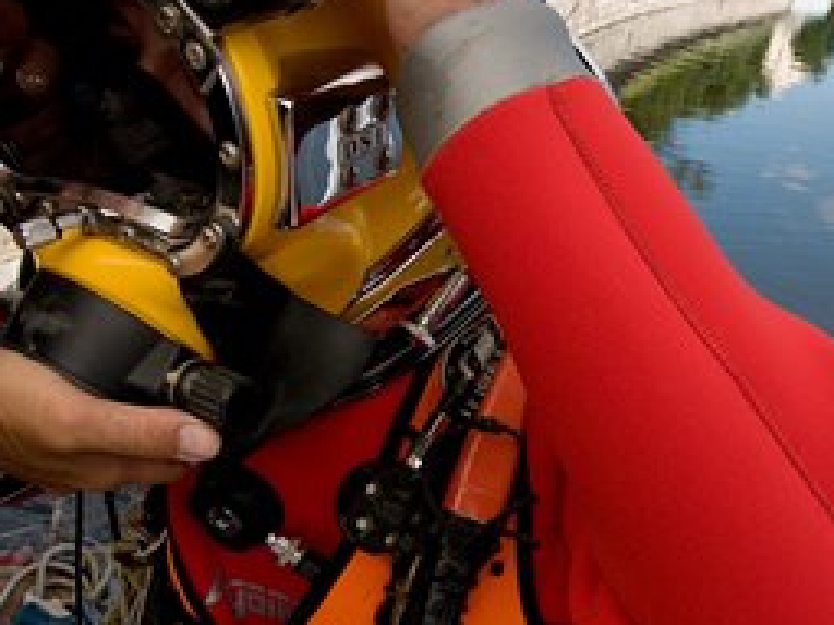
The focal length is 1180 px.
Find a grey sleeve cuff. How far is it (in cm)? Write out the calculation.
Position in the image: (482, 67)
Edge pixels: (400, 112), (564, 24)
Span in pixels = √((564 − 400)² + (112 − 24)²) = 186 px
True span ≈ 8.9 cm
Depth = focal length × true span ÷ span in pixels = 1180 × 8.9 ÷ 186 = 56.5 cm
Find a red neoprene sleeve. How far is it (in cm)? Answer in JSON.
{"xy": [698, 453], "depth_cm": 54.6}
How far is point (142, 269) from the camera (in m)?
0.59
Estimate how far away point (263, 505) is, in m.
0.71
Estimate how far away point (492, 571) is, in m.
0.69
